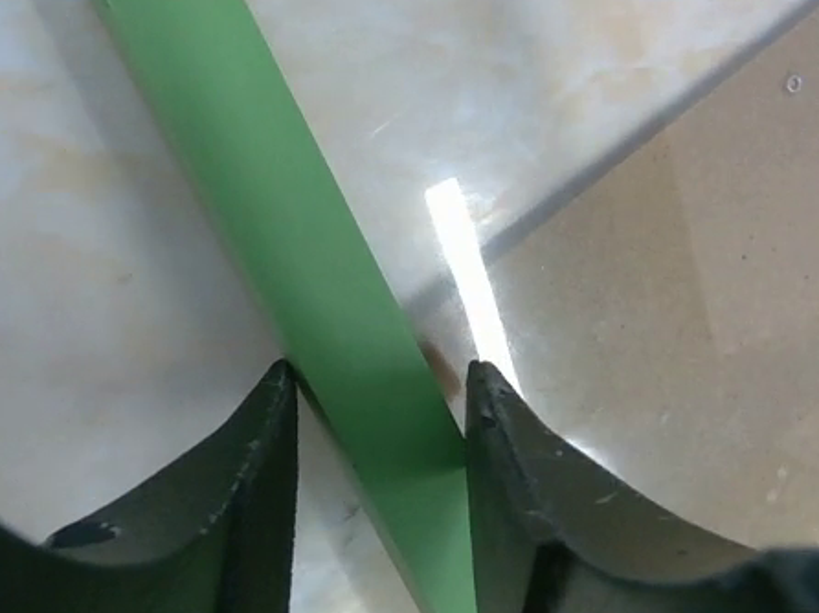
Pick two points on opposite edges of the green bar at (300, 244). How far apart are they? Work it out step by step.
Actual size ≈ 2.1 cm
Edges: (244, 274), (352, 218)
Size in the image = √((352 − 244)² + (274 − 218)²) = 122 px
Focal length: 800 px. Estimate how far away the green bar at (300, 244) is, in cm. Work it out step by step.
Depth = focal length × actual size ÷ size in the image = 800 × 2.1 ÷ 122 = 13.8 cm
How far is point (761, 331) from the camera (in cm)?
18.7
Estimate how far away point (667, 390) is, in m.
0.18
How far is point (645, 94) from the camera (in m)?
0.17
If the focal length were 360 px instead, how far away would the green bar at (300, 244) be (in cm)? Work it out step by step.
Depth = focal length × actual size ÷ size in the image = 360 × 2.1 ÷ 122 = 6.2 cm
